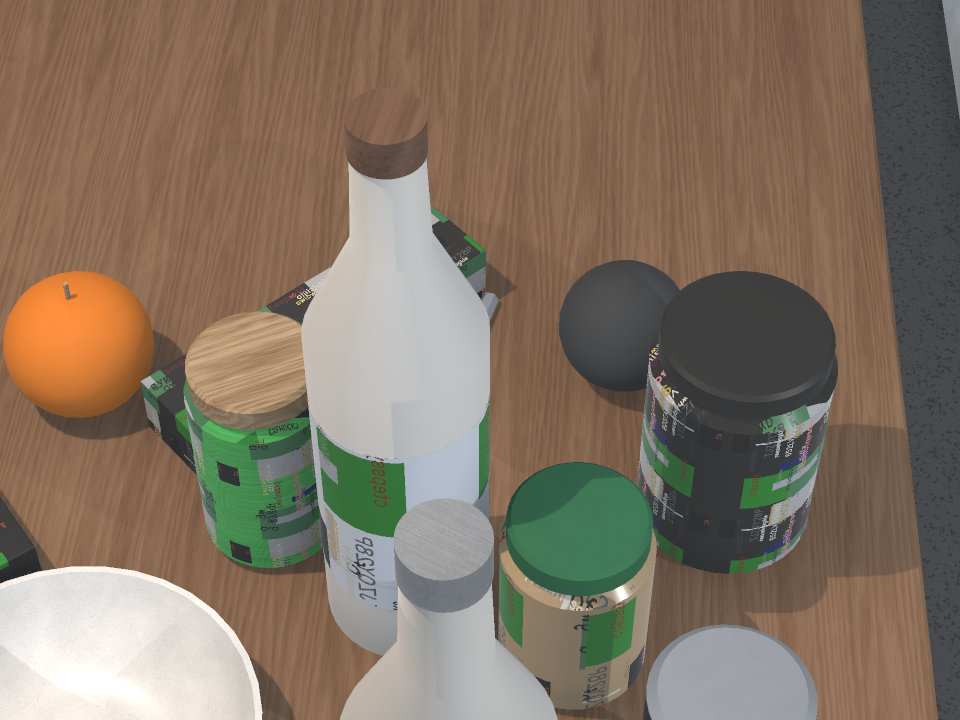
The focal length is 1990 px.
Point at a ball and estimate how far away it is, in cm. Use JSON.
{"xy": [614, 322], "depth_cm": 97.3}
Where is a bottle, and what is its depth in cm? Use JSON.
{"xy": [391, 369], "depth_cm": 76.9}
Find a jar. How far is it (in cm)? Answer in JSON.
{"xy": [253, 439], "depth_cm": 87.0}
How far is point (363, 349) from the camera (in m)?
0.77
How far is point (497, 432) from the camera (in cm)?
100.3
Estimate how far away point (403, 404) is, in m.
0.78
